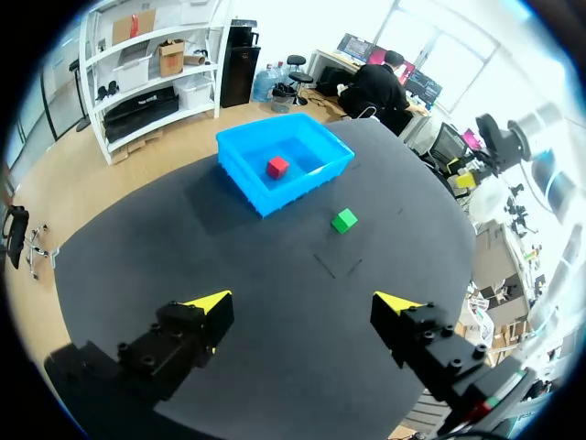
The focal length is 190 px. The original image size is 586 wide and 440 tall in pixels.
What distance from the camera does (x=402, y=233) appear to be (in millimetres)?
403

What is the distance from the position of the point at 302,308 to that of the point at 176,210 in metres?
0.259

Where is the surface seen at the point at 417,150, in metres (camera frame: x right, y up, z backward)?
(1.699, 1.082, -2.328)

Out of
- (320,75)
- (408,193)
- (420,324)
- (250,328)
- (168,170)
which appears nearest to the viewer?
(420,324)

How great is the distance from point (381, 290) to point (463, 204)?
2338 mm

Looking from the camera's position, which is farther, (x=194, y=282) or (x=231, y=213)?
(x=231, y=213)

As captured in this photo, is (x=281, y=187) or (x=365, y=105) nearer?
(x=281, y=187)

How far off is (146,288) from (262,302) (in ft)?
0.592

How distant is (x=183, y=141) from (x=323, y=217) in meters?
1.494

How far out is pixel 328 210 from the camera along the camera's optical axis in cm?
36.8

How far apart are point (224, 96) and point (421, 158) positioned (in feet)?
6.460

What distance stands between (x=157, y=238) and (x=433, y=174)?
0.911 meters

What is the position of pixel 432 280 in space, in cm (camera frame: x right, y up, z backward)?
(30.8, -13.1, -36.4)

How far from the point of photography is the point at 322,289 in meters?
0.287

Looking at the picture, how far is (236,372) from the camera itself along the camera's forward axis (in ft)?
0.624

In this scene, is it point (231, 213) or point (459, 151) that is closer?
point (231, 213)

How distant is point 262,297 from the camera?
0.837ft

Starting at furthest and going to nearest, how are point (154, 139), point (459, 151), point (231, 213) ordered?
point (459, 151) > point (154, 139) > point (231, 213)

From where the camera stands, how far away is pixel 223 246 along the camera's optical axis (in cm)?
27.5

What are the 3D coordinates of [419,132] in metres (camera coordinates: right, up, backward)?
(1.670, 1.298, -2.130)

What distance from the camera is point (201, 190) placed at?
31.0 cm

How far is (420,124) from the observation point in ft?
6.365

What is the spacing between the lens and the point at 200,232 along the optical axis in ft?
0.898
